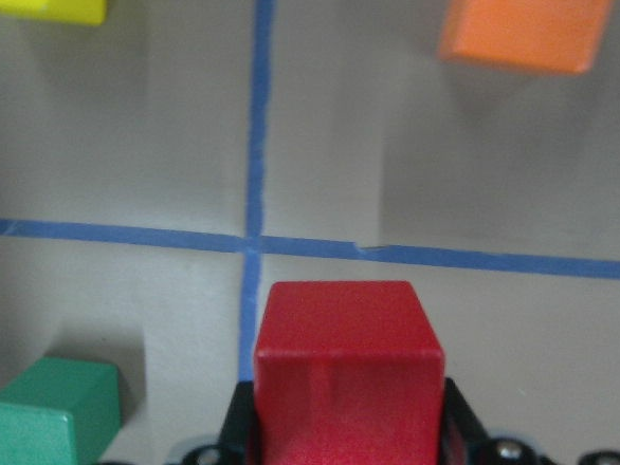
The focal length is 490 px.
the spot at 330,367 camera depth	12.9 cm.
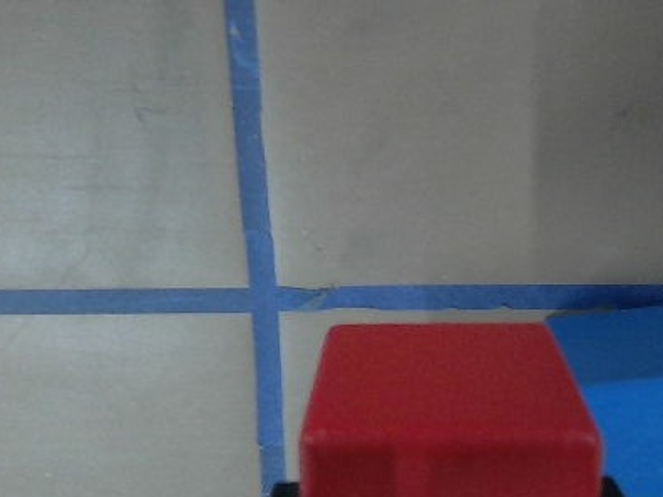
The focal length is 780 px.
the spot at 198,81 camera depth	25.9 cm.
